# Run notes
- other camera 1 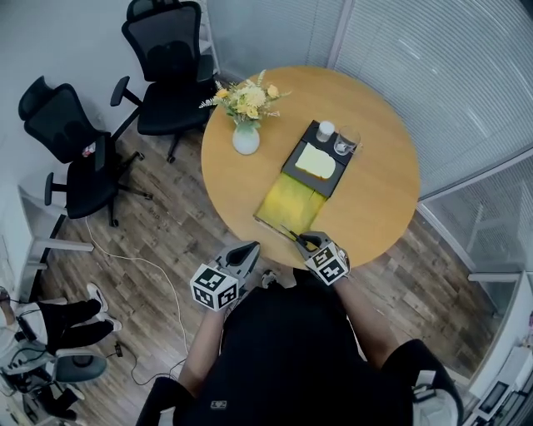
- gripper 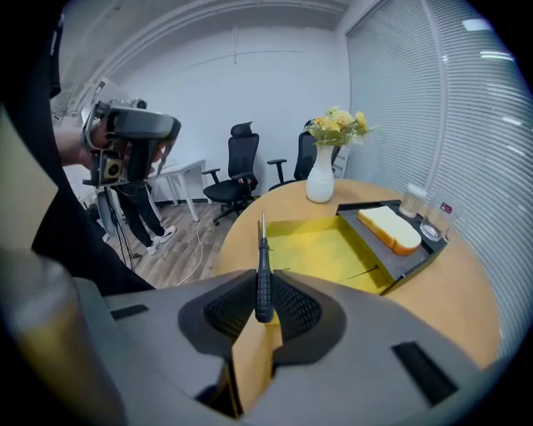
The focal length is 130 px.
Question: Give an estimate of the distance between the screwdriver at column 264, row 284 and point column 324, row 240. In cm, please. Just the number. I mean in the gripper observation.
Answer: 23

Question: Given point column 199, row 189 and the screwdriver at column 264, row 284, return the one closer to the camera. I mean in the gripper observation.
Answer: screwdriver at column 264, row 284

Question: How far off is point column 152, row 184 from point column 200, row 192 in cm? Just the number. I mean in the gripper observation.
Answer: 113

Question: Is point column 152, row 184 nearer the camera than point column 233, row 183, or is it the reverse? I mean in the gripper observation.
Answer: point column 233, row 183

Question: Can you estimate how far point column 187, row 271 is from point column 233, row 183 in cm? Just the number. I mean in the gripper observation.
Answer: 110

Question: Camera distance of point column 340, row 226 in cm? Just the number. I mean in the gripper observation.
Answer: 31

